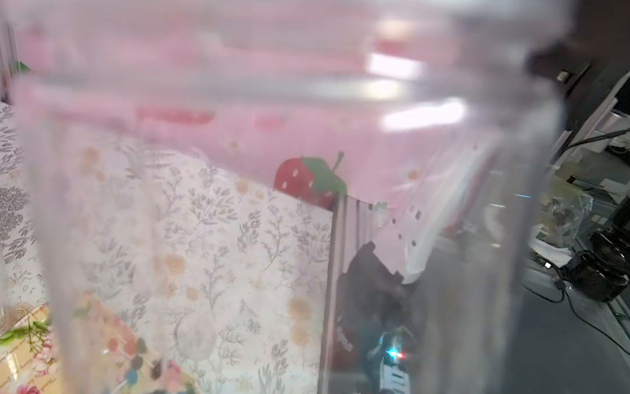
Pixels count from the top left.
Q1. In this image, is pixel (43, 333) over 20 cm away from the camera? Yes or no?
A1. yes

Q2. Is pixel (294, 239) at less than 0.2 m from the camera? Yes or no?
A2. no

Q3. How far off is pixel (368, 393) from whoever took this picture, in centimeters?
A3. Looks like 41.6 cm.

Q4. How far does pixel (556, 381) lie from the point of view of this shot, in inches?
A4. I'd say 23.3 in.

